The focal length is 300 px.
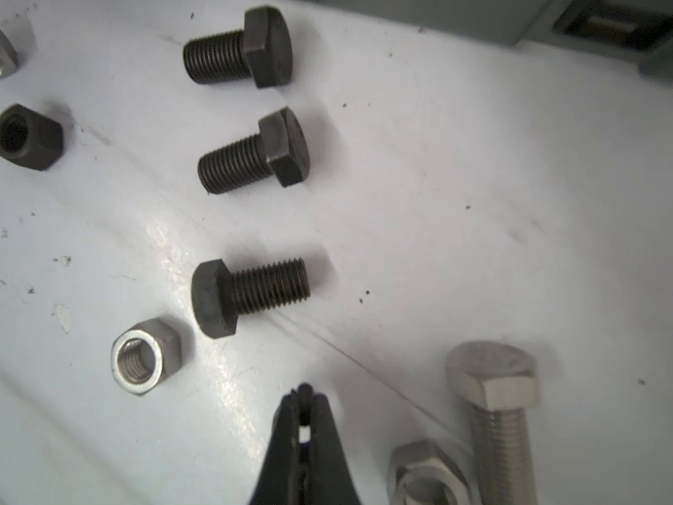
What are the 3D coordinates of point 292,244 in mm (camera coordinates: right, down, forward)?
(-18, -3, 121)

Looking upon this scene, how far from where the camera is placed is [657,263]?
0.372ft

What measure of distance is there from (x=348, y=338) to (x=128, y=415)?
10.1cm

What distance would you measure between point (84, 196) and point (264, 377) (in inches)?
4.43

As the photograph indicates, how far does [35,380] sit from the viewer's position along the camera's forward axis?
0.422 feet

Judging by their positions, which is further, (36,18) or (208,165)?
(36,18)

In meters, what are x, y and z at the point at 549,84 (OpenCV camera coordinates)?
(0.074, -0.056, 0.115)

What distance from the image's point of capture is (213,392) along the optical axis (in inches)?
4.84

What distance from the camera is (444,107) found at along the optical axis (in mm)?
117

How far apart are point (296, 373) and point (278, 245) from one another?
0.048 m

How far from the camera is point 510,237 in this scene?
0.116 metres

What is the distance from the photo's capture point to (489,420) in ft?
0.332

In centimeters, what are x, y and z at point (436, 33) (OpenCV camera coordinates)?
(3.7, -7.8, 11.7)

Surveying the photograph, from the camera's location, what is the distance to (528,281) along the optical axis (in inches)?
4.55

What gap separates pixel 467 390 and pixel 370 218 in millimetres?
61

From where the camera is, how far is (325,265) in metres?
0.120

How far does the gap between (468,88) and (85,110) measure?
6.54 inches

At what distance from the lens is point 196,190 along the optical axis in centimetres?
12.3

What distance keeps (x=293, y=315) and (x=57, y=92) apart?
5.92 inches

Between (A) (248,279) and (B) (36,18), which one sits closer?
(A) (248,279)
